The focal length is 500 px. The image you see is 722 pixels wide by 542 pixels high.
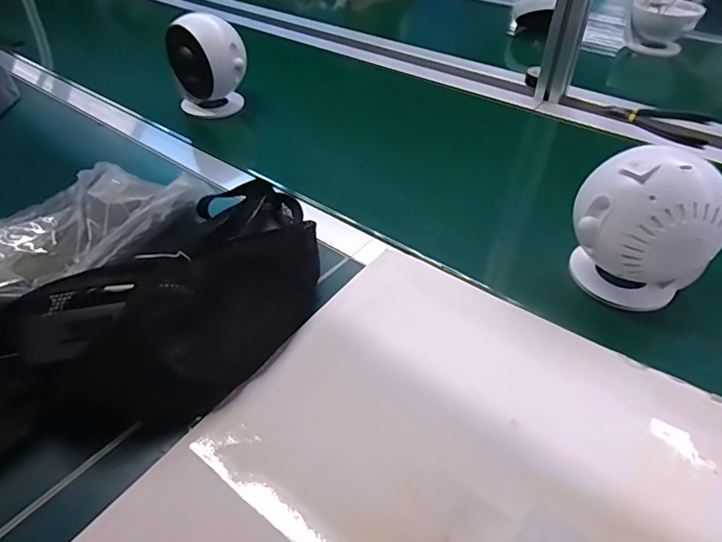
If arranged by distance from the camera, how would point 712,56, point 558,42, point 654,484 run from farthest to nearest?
point 712,56 > point 558,42 > point 654,484

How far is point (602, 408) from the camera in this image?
0.377 meters

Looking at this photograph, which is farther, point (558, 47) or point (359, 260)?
point (558, 47)

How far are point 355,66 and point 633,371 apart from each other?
65.2 centimetres

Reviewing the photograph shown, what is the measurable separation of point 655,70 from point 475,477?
102.0cm

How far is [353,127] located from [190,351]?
608 millimetres

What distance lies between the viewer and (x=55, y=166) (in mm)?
877

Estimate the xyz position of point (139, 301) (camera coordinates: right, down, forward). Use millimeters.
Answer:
(-156, 22, 348)

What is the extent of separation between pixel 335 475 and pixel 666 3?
39.69 inches

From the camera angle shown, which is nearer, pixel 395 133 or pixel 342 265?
pixel 342 265

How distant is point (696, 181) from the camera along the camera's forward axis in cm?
38.2

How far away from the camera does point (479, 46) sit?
2.210m

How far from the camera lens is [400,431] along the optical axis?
362mm

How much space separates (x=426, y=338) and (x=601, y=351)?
14.2 centimetres

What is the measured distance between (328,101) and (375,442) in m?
0.644

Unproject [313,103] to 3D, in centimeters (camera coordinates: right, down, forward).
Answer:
(-8.2, -28.5, 83.4)

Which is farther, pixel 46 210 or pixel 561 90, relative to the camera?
pixel 561 90

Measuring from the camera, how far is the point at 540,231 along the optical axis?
94.2 cm

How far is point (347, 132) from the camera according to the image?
0.887 meters

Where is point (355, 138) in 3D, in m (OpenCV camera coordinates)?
(-0.010, -0.243, 0.897)

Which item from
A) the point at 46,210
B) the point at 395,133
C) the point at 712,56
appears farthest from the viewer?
the point at 712,56

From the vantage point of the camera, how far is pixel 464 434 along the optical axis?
35.8cm

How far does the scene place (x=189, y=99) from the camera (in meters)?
0.759
